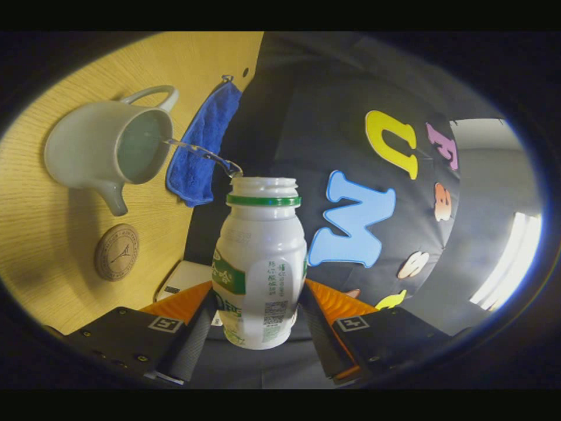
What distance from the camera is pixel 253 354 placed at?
524 millimetres

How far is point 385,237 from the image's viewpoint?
0.65 meters

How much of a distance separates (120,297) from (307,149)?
2.065ft

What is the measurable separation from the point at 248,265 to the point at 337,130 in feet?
2.11

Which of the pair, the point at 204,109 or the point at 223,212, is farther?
the point at 223,212

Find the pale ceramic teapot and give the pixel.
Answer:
(97, 149)

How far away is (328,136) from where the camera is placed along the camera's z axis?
554 millimetres

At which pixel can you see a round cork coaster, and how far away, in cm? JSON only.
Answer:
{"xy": [117, 252], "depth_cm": 14.2}

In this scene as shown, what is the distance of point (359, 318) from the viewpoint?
7.0 centimetres

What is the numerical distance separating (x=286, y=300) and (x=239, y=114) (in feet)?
1.89

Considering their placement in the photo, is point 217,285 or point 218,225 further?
point 218,225

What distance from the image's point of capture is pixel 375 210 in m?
0.61

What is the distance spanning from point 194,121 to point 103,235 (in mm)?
278

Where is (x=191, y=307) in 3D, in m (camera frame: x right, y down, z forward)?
(-0.051, 0.066, 0.081)

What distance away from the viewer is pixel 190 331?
0.06 metres

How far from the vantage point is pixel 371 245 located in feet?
2.08

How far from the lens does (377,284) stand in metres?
0.69

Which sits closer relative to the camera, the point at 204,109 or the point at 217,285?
the point at 217,285

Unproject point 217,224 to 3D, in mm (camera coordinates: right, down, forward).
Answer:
(-186, 45, 506)
